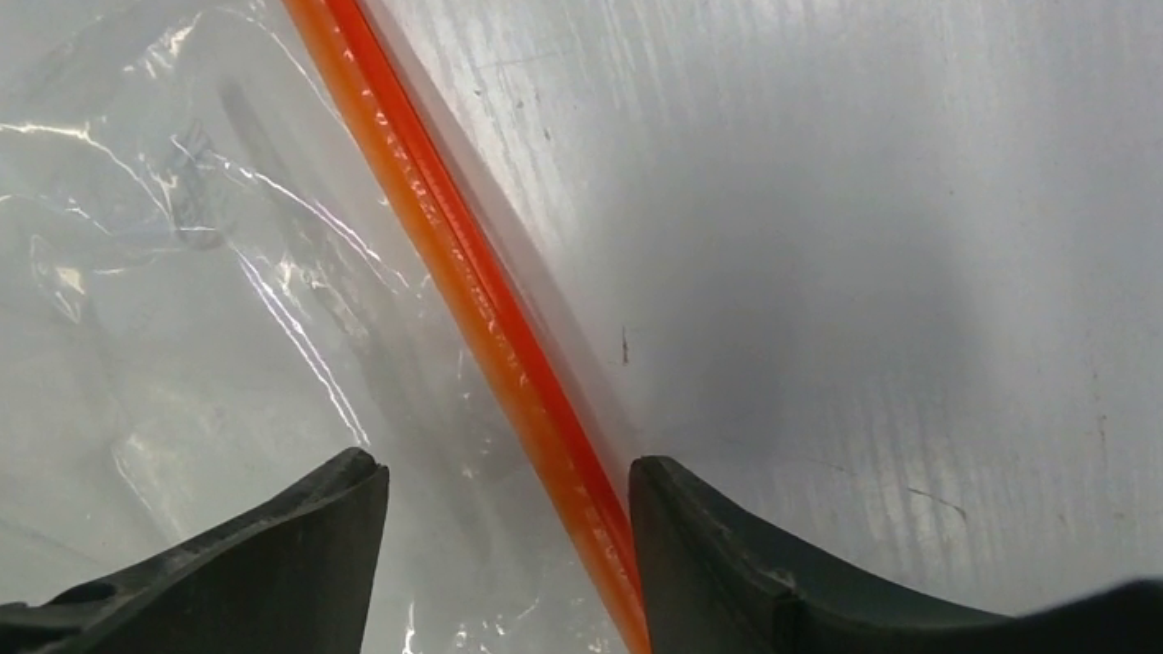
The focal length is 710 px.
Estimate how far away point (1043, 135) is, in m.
0.116
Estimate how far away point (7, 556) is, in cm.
25.0
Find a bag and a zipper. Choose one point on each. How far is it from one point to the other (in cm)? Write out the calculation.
Bag: pixel (122, 309), depth: about 19.1 cm
Zipper: pixel (483, 293), depth: about 15.1 cm
Difference across the image: about 10.0 cm
Depth difference = 19.1 - 15.1 = 4.0 cm
Total distance = sqrt(difference across the image^2 + depth difference^2) = sqrt(10.0^2 + 4.0^2) = 10.8 cm
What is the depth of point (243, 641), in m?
0.074
